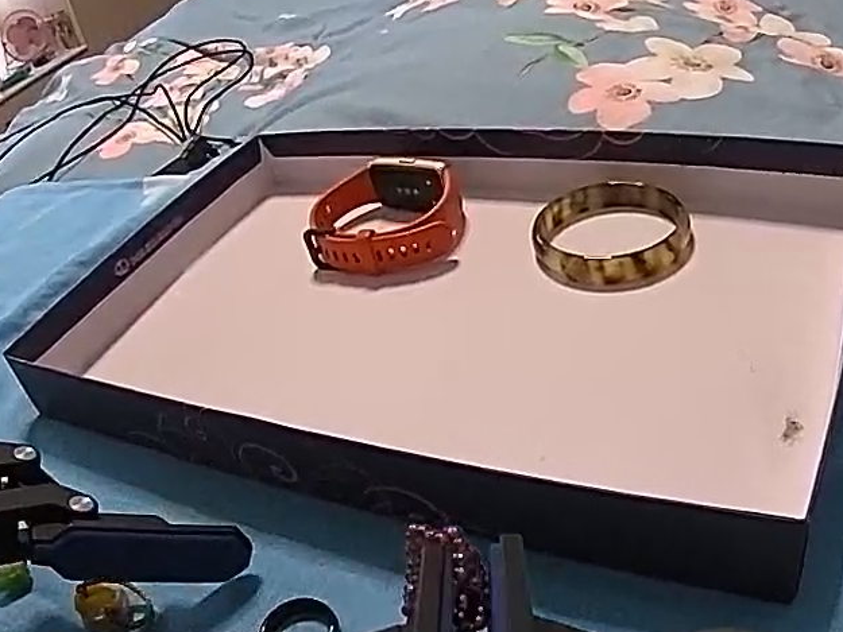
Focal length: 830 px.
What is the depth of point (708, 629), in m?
0.187
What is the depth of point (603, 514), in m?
0.192
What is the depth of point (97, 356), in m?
0.341
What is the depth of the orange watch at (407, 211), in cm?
36.5
